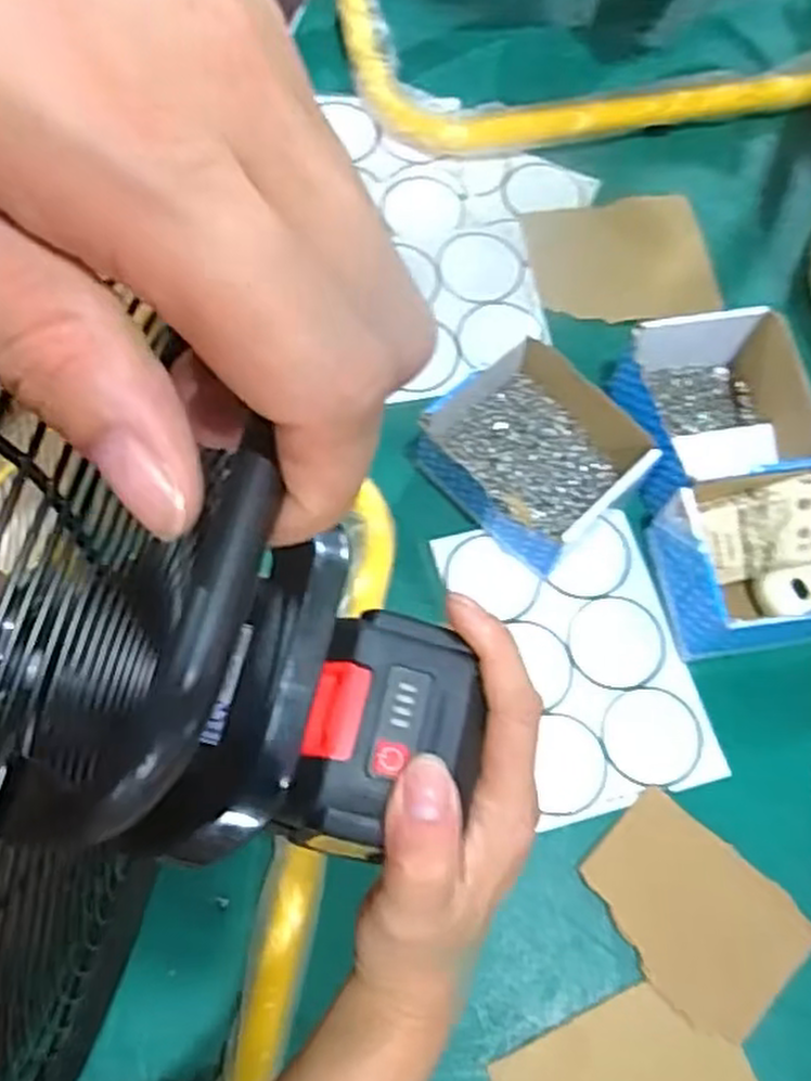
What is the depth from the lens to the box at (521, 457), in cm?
59.6
